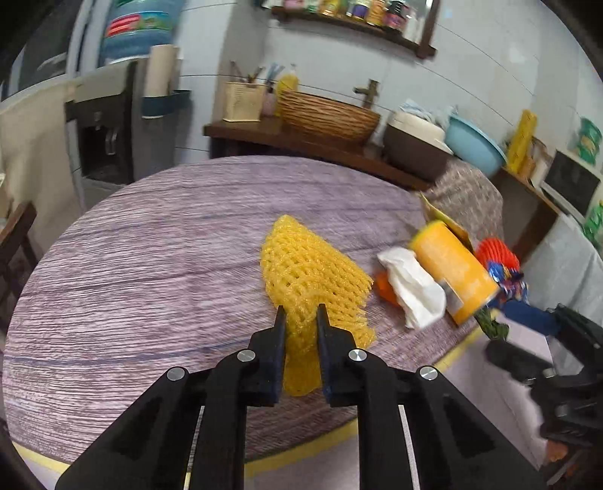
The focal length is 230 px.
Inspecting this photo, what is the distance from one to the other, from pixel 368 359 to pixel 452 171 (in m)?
0.833

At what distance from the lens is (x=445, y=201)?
67.7 cm

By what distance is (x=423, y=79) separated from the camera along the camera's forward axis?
0.768 meters

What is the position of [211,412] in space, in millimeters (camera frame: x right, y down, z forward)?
(-25, 44, 49)

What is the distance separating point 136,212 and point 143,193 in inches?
1.94

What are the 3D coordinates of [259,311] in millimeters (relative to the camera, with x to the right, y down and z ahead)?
(-36, 49, 190)

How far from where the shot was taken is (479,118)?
0.796 m

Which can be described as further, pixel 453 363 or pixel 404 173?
pixel 404 173

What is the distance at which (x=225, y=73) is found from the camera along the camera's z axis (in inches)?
24.35

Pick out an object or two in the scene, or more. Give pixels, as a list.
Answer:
- yellow foam fruit net [306, 270]

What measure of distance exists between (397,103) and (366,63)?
24.7 centimetres

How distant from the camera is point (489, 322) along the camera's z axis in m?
0.221

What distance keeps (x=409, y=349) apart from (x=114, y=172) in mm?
930

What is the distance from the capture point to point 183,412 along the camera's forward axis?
2.04 inches

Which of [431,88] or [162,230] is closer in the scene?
[162,230]

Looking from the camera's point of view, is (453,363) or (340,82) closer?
(453,363)

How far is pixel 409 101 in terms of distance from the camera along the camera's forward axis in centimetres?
57.9

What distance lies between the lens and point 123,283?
16.8 centimetres
